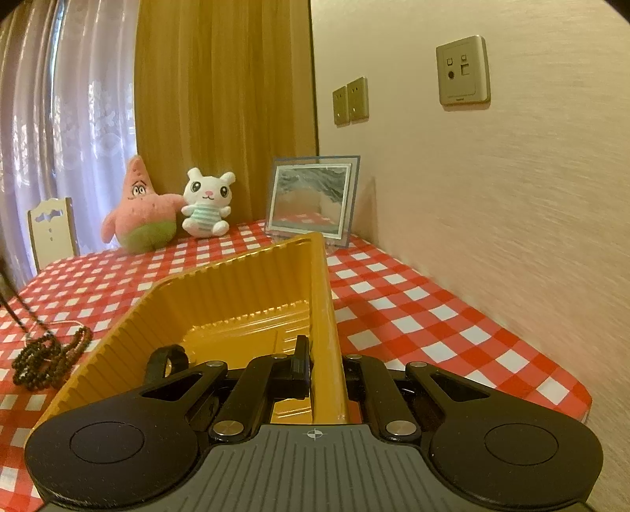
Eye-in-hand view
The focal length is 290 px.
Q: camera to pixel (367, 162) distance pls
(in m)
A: 0.537m
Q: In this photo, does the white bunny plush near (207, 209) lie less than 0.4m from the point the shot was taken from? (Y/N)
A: N
